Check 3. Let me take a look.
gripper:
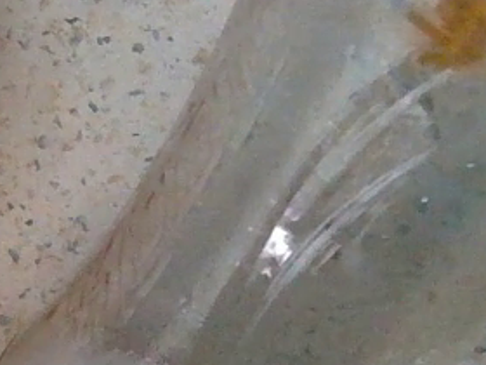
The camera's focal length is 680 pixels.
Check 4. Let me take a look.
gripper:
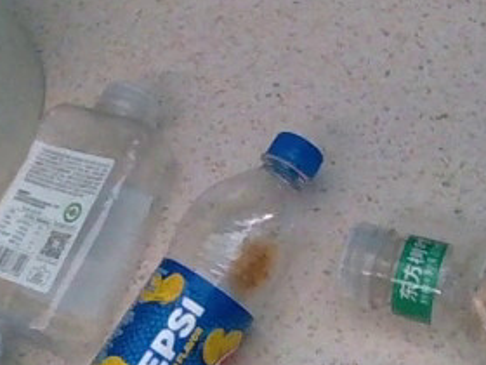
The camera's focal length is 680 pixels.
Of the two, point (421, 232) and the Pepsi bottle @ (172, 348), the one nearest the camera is the Pepsi bottle @ (172, 348).
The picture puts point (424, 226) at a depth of 0.373 metres.
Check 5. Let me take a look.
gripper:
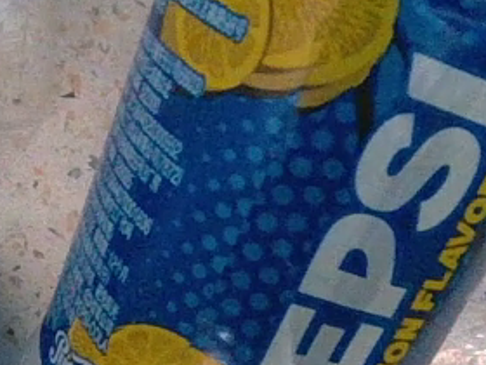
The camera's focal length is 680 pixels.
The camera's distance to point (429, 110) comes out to 0.067 metres.
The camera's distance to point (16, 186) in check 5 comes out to 0.151 metres.
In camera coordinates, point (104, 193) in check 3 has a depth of 0.144 metres.
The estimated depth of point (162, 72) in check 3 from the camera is 0.137 metres.
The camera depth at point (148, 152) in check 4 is 0.396 metres.
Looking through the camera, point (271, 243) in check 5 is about 0.074 metres away.
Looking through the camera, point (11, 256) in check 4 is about 0.380 metres away.
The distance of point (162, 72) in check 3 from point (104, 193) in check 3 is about 0.029 metres.
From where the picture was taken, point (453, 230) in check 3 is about 0.122 metres away.
